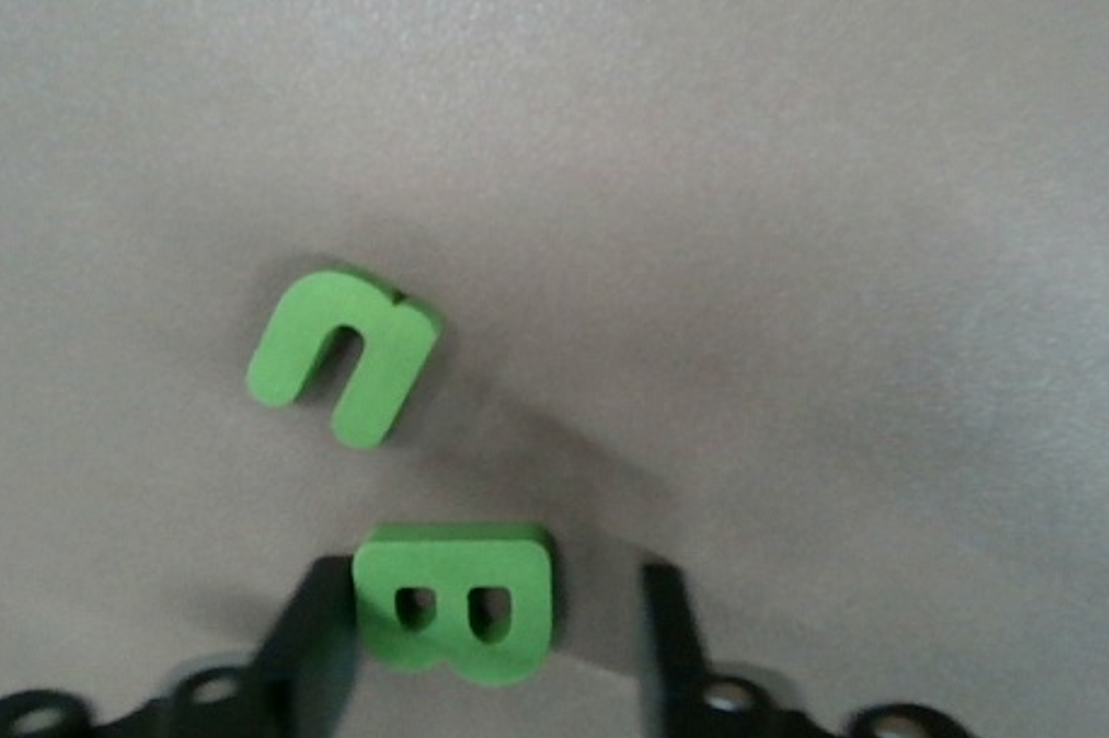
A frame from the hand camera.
The green letter near (458, 594) less wide than 2 centimetres? True or false?

false

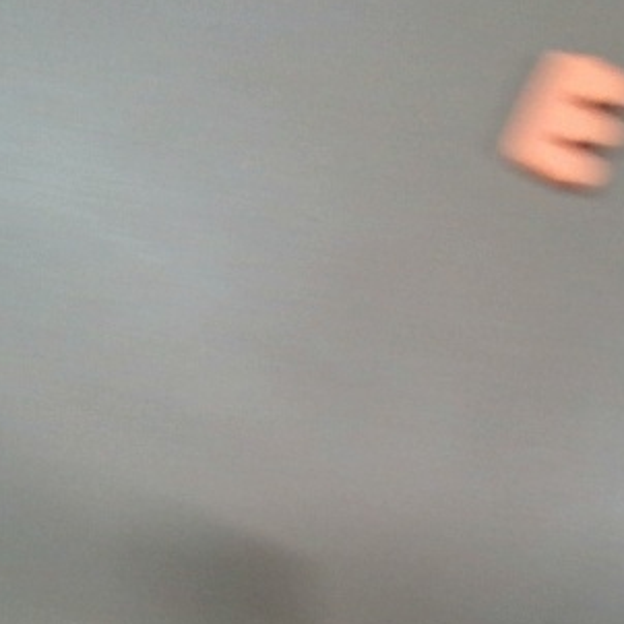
The orange letter near (565, 120) less wide than 4 centimetres? True or false?

true

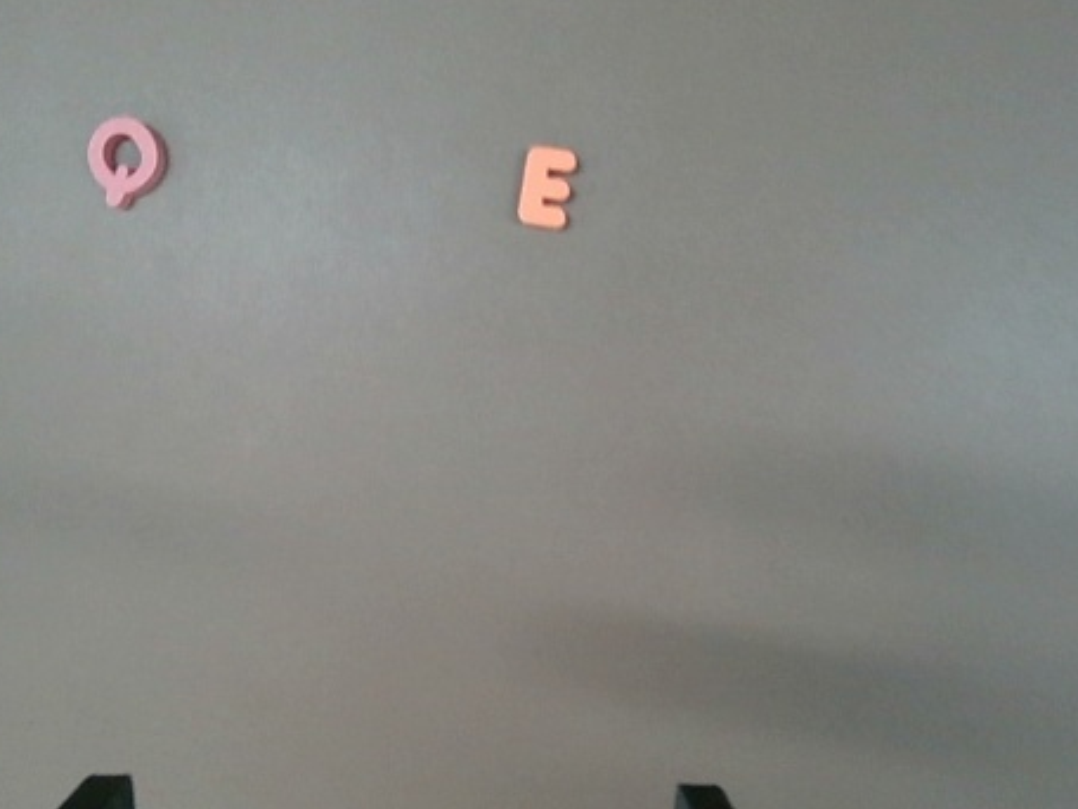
The pink letter near (121, 180) less wide than 1 centimetre? True or false?

false

